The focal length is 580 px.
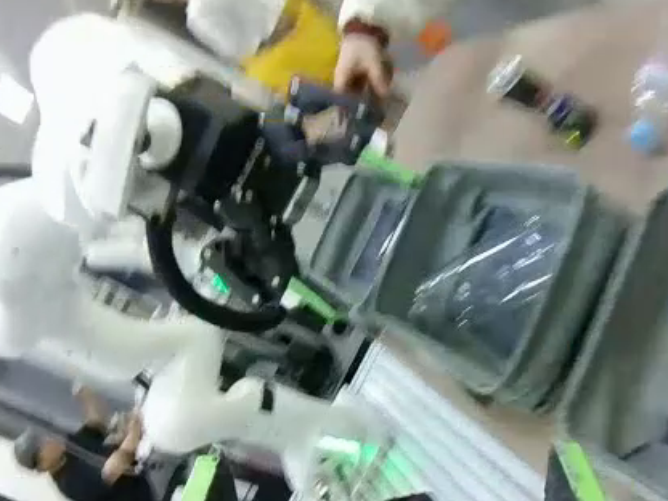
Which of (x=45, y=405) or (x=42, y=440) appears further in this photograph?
(x=45, y=405)

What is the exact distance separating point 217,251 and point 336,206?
68.7cm

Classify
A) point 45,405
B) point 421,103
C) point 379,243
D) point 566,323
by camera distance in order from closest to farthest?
point 566,323, point 379,243, point 421,103, point 45,405

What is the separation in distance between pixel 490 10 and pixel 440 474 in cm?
181.2

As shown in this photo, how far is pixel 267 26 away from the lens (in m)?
2.35

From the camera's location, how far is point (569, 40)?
76.1cm

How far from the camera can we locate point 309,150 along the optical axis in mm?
357

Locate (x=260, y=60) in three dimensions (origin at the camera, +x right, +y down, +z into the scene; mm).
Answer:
(-315, -811, 2393)

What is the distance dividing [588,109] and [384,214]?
472 millimetres

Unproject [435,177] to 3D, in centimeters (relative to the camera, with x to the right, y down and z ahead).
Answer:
(12.6, -9.2, 71.9)

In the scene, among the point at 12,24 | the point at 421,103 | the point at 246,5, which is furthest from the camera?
the point at 12,24

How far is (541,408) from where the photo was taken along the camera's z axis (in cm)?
51.0

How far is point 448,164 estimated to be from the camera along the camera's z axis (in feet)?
2.29

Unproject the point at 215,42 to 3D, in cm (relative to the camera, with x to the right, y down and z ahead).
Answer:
(-50.7, -89.0, 236.4)

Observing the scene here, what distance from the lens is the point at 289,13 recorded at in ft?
7.89

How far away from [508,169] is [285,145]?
303 millimetres

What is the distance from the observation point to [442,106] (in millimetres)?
1044

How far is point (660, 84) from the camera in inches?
19.84

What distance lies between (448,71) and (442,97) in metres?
0.07

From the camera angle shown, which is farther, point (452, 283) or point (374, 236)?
point (374, 236)

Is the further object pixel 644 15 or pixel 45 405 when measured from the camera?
pixel 45 405

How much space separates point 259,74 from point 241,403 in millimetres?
1815

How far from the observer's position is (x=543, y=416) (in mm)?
514
